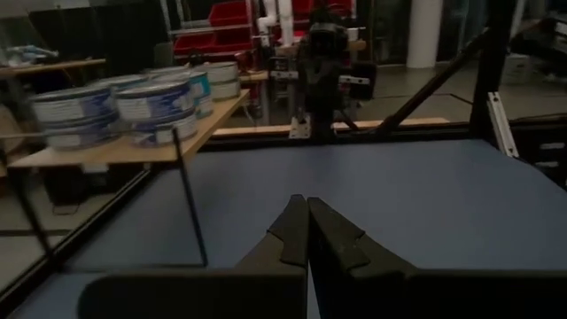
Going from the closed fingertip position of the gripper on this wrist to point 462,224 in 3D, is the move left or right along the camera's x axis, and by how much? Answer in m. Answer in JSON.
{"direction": "right", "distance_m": 0.231}

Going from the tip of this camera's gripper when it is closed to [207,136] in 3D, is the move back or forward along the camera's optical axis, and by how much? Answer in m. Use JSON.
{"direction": "forward", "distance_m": 0.272}

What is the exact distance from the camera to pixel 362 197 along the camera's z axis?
473mm

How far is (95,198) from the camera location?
7.671 ft

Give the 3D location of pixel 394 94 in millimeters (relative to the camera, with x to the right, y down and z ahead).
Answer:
(1563, -966, 4092)

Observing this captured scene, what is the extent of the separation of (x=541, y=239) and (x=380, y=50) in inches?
207.37

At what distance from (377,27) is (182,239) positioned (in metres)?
5.364

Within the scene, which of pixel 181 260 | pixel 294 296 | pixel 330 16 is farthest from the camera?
pixel 330 16

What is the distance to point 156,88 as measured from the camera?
12.41 inches

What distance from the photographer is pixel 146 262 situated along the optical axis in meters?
0.372

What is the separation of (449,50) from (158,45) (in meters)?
4.608

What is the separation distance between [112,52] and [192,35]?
51.40 inches

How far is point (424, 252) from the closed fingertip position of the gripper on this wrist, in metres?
0.300

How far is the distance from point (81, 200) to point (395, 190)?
2630 millimetres

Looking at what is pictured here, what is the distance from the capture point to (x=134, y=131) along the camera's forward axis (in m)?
0.326

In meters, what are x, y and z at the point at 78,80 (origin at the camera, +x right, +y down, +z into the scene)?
(-2.689, -1.062, 3.687)

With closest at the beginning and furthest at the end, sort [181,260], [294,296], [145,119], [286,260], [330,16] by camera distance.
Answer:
[294,296] < [286,260] < [145,119] < [181,260] < [330,16]

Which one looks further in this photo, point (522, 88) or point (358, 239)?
point (522, 88)

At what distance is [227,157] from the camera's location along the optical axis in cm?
68.3

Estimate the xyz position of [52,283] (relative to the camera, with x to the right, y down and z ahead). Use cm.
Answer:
(-28.7, 15.1, 35.1)

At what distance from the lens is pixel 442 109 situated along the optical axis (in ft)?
11.516

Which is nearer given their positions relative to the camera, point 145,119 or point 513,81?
point 145,119

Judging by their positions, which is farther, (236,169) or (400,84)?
(400,84)

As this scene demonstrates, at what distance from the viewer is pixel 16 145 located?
2.777 meters

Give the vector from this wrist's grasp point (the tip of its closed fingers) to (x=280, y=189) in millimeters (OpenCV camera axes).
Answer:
(-19, 30, 410)

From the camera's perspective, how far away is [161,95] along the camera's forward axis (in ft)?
1.029

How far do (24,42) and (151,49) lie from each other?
176.0cm
